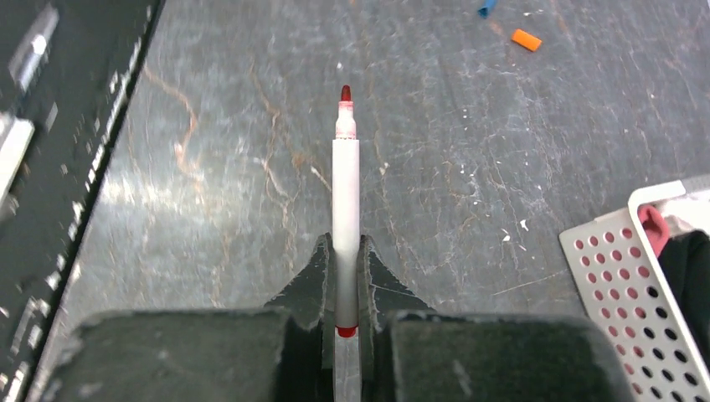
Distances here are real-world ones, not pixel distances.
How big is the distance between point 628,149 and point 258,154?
0.40m

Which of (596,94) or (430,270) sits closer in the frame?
(430,270)

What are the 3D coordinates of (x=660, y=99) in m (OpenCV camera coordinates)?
(0.378, -0.127, 0.441)

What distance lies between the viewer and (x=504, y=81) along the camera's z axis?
0.39 metres

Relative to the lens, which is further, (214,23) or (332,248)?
(214,23)

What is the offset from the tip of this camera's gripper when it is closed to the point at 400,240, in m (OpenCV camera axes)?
(0.041, 0.015, 0.151)

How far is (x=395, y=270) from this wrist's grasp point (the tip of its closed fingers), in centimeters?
15.2

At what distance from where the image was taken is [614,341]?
0.30 m

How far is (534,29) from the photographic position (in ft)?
1.39

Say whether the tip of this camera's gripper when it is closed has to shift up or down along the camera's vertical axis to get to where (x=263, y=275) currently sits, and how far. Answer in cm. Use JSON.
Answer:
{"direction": "down", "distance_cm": 3.7}

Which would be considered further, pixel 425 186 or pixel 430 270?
pixel 425 186

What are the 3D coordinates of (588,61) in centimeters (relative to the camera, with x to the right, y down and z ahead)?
(28.1, -16.8, 42.9)

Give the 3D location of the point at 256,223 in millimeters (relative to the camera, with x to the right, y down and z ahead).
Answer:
(-74, 16, 276)

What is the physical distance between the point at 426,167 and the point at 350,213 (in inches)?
8.71

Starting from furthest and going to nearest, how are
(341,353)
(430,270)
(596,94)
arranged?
1. (596,94)
2. (430,270)
3. (341,353)

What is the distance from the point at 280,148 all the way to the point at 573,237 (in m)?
0.27

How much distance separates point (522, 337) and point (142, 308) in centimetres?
26.7

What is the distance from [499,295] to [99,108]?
353 mm

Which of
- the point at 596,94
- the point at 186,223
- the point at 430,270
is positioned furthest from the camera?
the point at 596,94

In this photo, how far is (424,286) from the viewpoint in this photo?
294mm

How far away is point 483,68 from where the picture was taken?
383 mm

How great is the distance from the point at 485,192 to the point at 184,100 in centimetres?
27.3

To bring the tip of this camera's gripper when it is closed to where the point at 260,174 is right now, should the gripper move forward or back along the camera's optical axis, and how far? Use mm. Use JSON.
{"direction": "forward", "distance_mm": 139}

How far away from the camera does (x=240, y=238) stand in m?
0.27

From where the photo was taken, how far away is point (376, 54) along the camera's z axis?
354 millimetres

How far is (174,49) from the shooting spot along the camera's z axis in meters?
0.30

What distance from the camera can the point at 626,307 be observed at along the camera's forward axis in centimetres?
28.1
